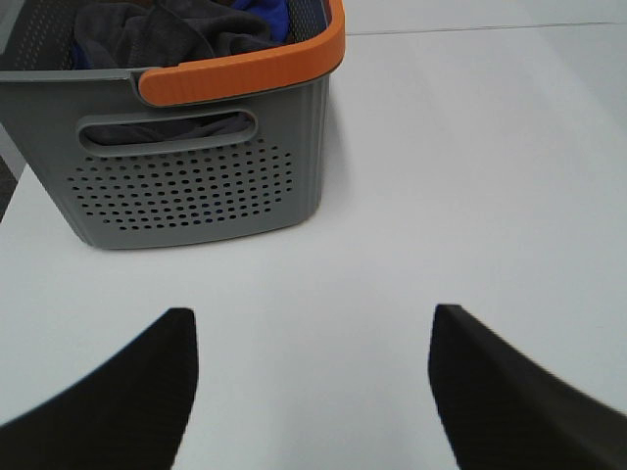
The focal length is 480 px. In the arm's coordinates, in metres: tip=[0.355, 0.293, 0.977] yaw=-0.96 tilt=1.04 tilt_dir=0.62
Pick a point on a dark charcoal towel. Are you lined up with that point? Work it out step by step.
Dark charcoal towel: pixel (162, 34)
Where the gripper would land if it went straight down: below the picture
Offset right in the picture: about -0.135 m
Offset up in the picture: about 0.361 m
Picture right, in the arm's axes = (cos(yaw), sin(yaw)) = (cos(-0.96), sin(-0.96)) = (0.574, -0.819)
Picture up, in the arm's axes = (-sin(yaw), cos(yaw)) = (0.819, 0.574)
Move = offset right * picture right + offset up * picture up = -0.135 * (0.574, -0.819) + 0.361 * (0.819, 0.574) = (0.218, 0.318) m
Goal = tip + move = (0.355, 0.293) + (0.218, 0.318) = (0.573, 0.611) m
Length of the move = sqrt(0.218^2 + 0.318^2) = 0.386 m
Lined up (within 0.02 m)? 0.386 >= 0.02, so no
